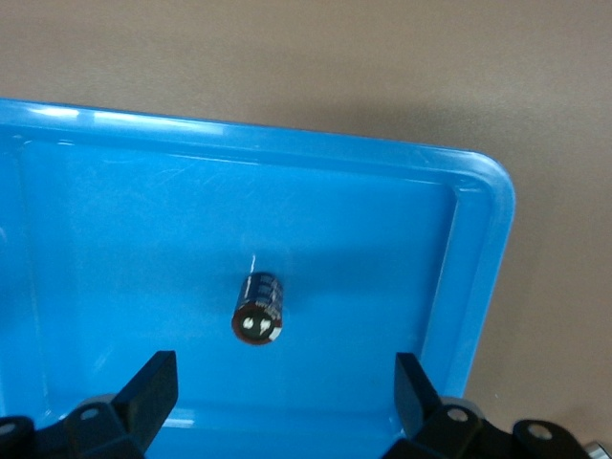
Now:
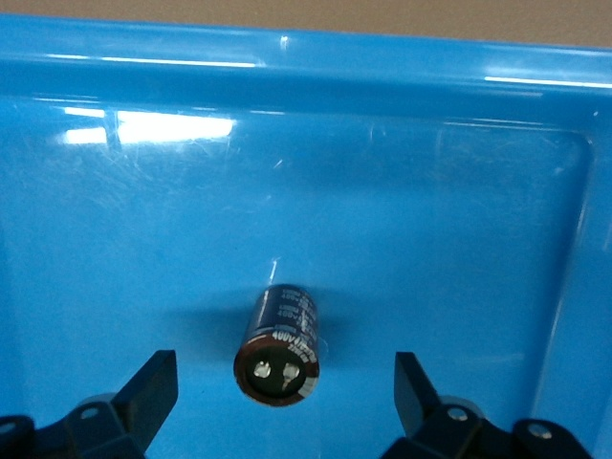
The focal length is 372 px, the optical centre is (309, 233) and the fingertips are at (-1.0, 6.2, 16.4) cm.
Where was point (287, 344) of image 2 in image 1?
[263, 308]
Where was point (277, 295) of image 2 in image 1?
[257, 280]
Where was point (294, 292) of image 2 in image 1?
[268, 277]
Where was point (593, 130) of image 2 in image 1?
[455, 185]
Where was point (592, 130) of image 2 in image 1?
[455, 185]
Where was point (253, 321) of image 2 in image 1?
[242, 295]
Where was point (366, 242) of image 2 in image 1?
[316, 246]
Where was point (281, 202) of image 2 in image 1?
[262, 219]
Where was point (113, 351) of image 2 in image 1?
[142, 315]
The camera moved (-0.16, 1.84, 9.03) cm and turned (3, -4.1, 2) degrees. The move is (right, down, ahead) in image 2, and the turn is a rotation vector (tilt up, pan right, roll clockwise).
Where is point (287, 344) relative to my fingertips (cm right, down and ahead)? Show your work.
Same point in image 1: (263, 308)
Lens distortion: small
Corrected for the turn = (263, 308) rotated by (-3, 4.1, -2) degrees = (292, 329)
Disparity in y = 329 - 344 = -15 px
Pixels from centre = 329 - 233 = 96 px
Depth = (focal length × move down - pixels from centre × move ahead) / disparity = (372 × 1.84 - 96 × 9.03) / (-15) = (684.48 - 866.88) / (-15) = -182.4 / (-15) = 12.2 cm
Right of the camera = (x - centre x) × depth / focal length = (287 - 309) × 12.2 / 372 = -0.7 cm
Down from the camera = (y - centre y) × depth / focal length = (344 - 233) × 12.2 / 372 = 3.6 cm
From the fingertips = (right, down, depth) - fingertips = (-0.7, 3.6, 12.2) - (-1.0, 6.2, 16.4) = (0.3, -2.6, -4.2) cm
Is that point where the fingertips would close? no
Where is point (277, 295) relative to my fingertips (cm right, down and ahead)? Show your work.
Same point in image 1: (257, 280)
Lens distortion: small
Corrected for the turn = (257, 280) rotated by (-3, 4.1, -2) degrees = (286, 301)
Disparity in x = 286 - 277 = 9 px, too small to triangulate
Depth ≈ 16.1 cm
Right of the camera = (x - centre x) × depth / focal length = (277 - 309) × 16.1 / 372 = -1.4 cm
Down from the camera = (y - centre y) × depth / focal length = (295 - 233) × 16.1 / 372 = 2.7 cm
From the fingertips = (right, down, depth) - fingertips = (-1.4, 2.7, 16.1) - (-1.0, 6.2, 16.4) = (-0.4, -3.5, -0.3) cm
Is that point where the fingertips would close? no
